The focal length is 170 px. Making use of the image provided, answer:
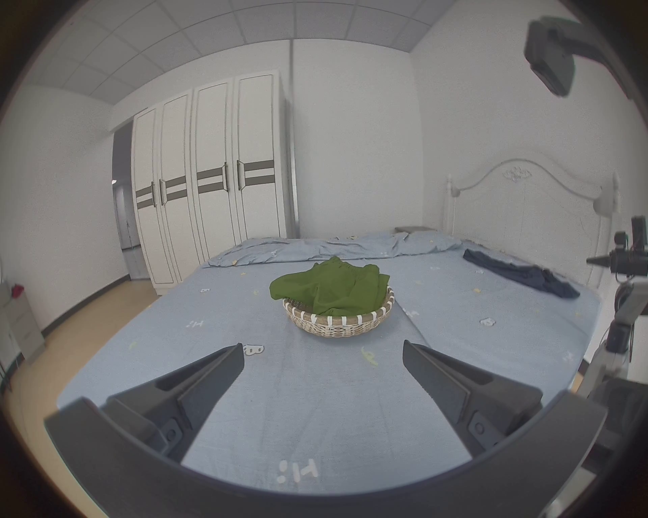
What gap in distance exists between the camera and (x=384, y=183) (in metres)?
1.849

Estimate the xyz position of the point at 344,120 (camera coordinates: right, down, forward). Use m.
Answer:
(0.229, -1.534, 1.607)

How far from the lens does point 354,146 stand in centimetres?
170.6

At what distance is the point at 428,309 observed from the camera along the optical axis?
1.465 ft

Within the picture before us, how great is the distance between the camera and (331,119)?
1.596 metres

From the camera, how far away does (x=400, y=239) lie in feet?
3.429

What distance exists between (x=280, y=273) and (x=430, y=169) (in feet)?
6.546

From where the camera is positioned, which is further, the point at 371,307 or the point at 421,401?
the point at 371,307

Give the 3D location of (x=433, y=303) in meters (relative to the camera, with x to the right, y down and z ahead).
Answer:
(0.336, 0.133, 0.473)

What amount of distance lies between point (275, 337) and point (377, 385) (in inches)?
9.75

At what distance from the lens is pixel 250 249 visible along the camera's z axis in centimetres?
103.6

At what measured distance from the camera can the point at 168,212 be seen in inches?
49.39

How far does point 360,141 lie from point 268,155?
3.553 feet

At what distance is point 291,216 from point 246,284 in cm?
121.2

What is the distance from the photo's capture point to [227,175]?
1.231 metres

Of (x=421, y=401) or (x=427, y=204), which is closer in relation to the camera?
(x=421, y=401)

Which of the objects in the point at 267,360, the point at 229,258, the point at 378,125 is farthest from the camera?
the point at 378,125

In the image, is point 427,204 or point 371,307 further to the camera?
point 427,204

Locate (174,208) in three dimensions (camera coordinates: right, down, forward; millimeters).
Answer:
(-1357, -459, 1252)

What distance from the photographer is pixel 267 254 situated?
94.0 centimetres

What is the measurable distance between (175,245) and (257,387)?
68.45 inches

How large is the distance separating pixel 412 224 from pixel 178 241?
2.568 m

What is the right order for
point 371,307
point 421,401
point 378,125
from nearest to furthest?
point 421,401
point 371,307
point 378,125
